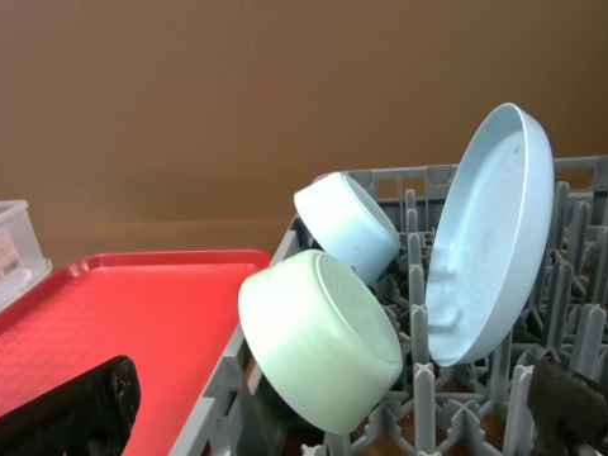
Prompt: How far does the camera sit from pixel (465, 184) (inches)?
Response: The camera is 14.0 inches from pixel (465, 184).

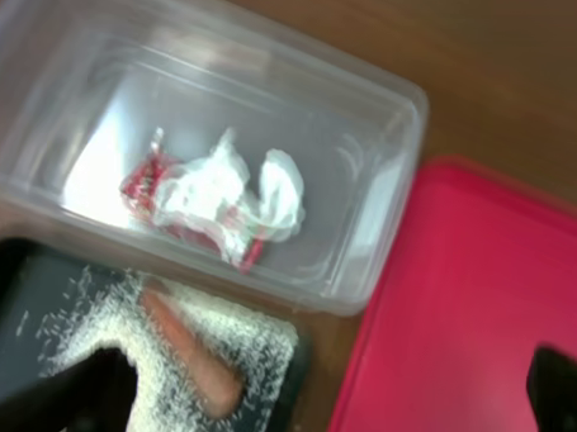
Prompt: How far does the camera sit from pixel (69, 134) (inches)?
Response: The camera is 15.7 inches from pixel (69, 134).

